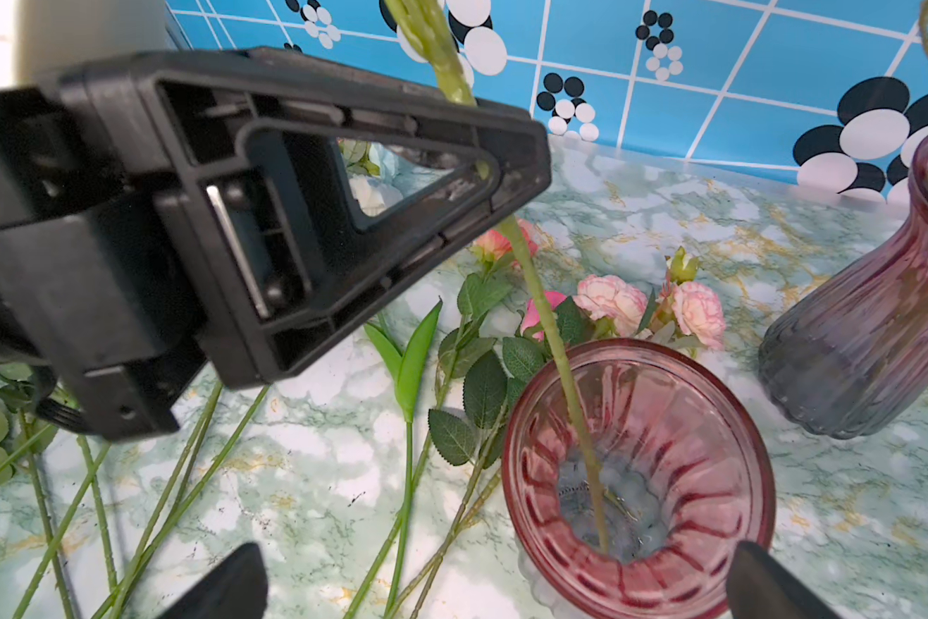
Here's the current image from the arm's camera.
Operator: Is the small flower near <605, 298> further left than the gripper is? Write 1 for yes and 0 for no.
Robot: 0
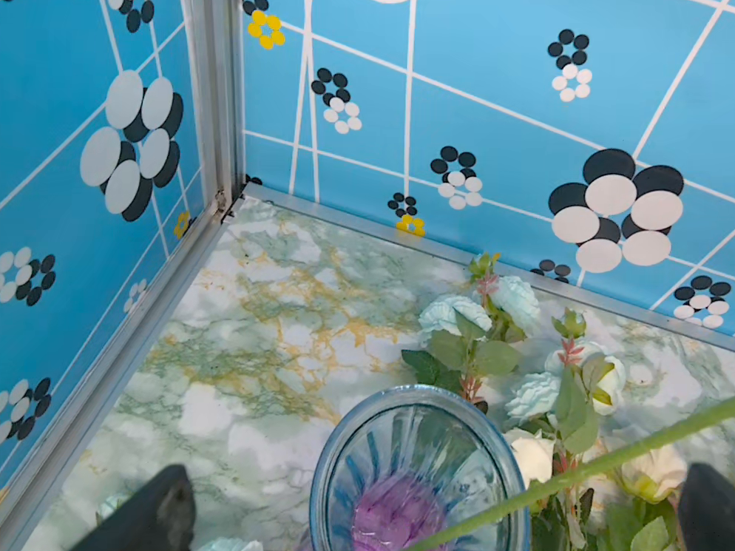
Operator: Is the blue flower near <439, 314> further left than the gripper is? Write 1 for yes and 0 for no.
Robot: 0
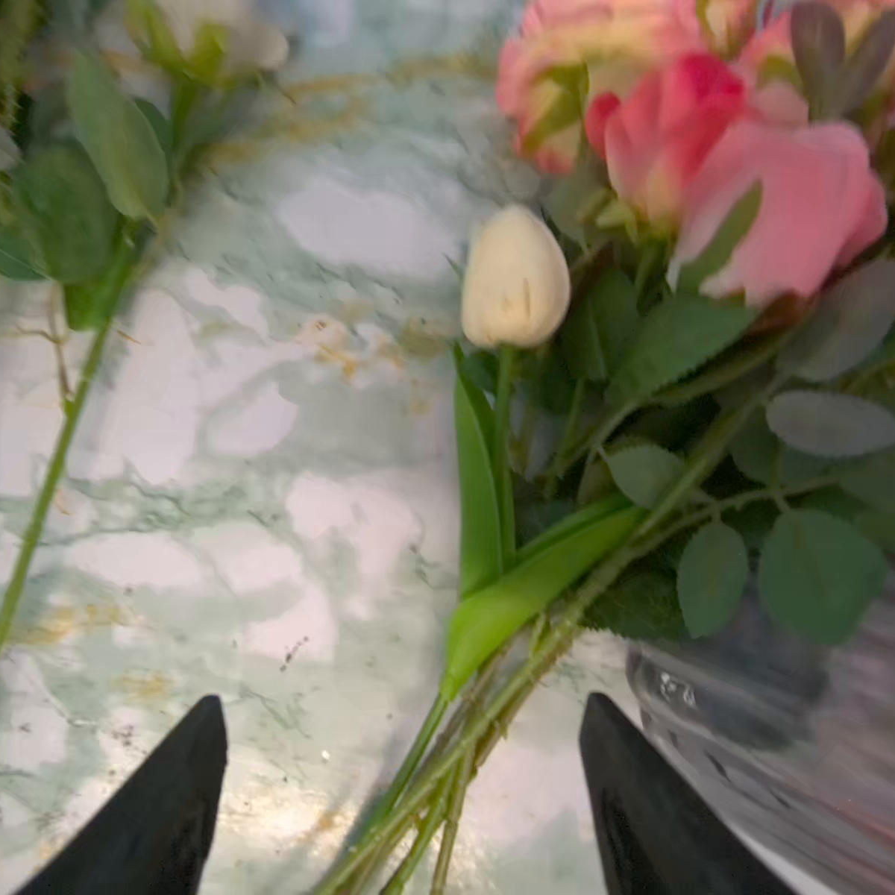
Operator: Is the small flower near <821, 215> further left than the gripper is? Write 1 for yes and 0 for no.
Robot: 0
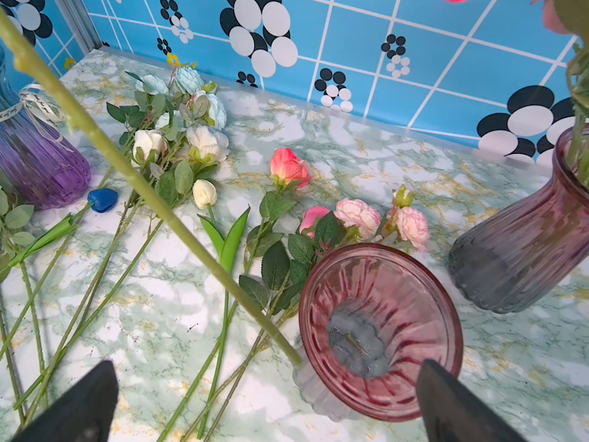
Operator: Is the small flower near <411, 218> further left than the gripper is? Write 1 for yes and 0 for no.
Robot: 0
